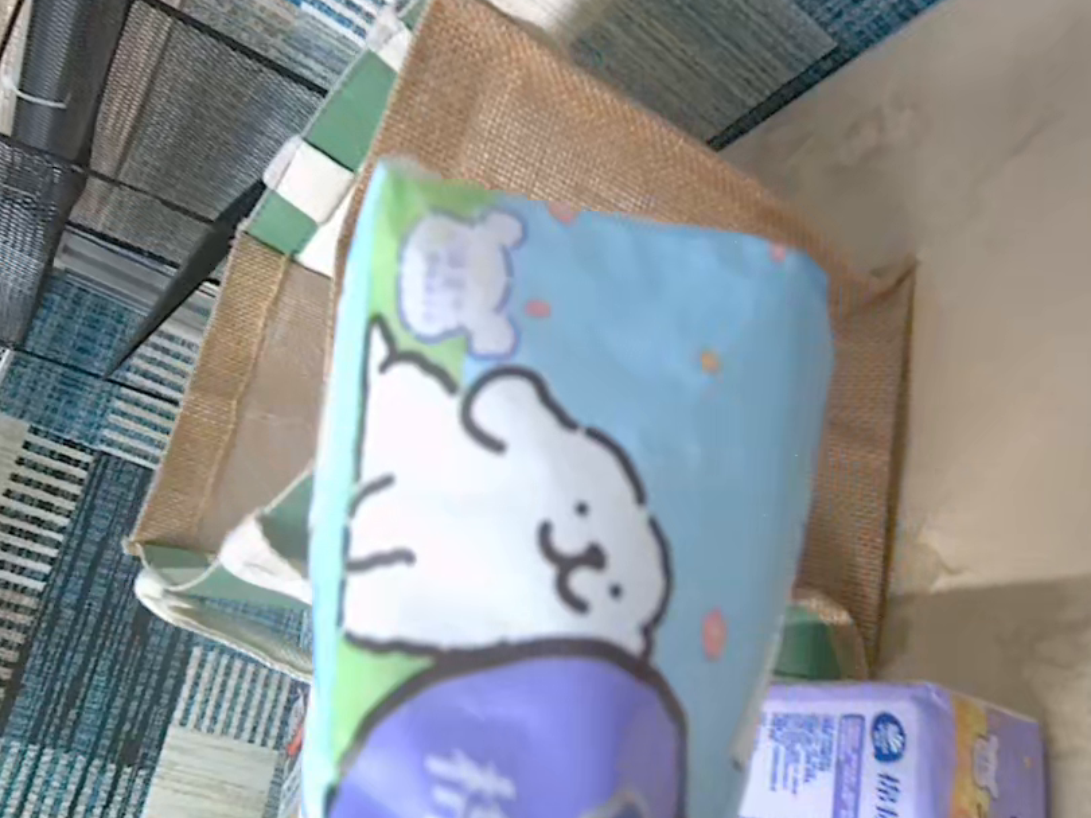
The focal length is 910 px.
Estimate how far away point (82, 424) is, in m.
0.875
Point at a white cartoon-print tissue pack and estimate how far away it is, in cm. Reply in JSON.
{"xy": [576, 366], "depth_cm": 7.8}
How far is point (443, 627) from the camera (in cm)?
7.2
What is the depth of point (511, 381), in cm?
7.7
